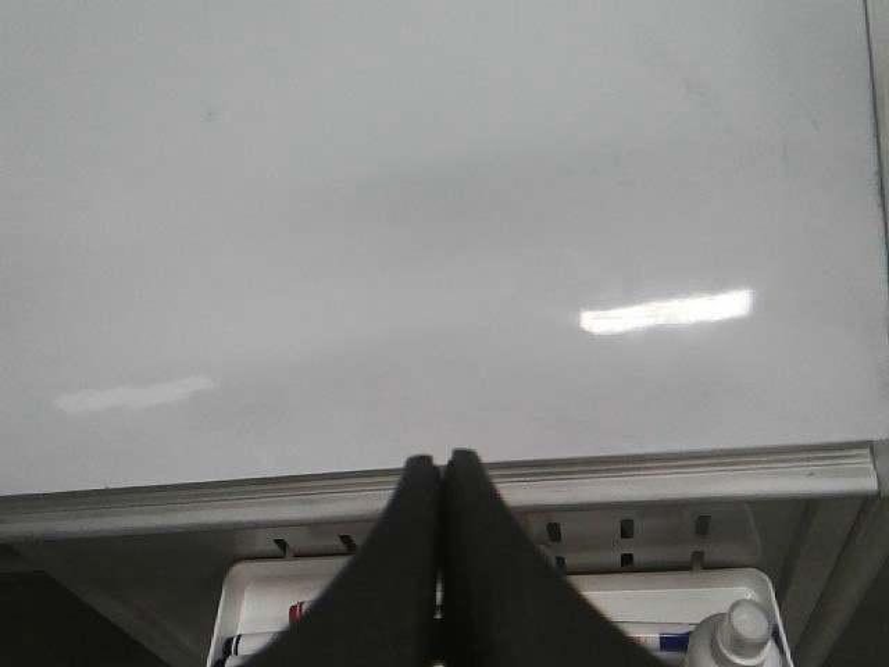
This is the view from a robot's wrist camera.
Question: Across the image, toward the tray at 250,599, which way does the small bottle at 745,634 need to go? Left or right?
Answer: left

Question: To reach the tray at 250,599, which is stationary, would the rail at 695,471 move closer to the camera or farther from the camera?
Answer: farther

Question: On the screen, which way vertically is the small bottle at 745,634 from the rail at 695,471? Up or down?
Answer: down

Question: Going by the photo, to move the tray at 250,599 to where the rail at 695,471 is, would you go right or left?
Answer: right

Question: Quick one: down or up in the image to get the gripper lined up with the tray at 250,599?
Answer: down

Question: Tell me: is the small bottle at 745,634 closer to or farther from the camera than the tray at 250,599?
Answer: closer

